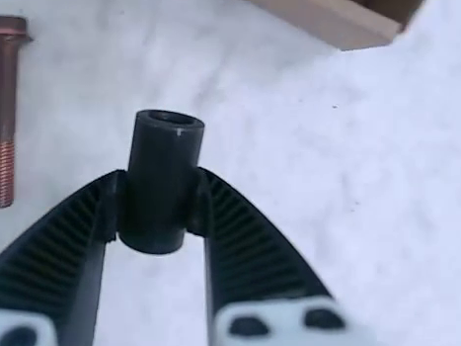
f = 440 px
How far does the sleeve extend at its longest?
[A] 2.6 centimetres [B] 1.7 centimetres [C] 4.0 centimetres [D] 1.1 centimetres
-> [C] 4.0 centimetres
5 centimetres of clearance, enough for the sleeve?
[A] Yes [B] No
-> [A] Yes
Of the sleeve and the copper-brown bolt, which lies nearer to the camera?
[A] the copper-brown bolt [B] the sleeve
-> [B] the sleeve
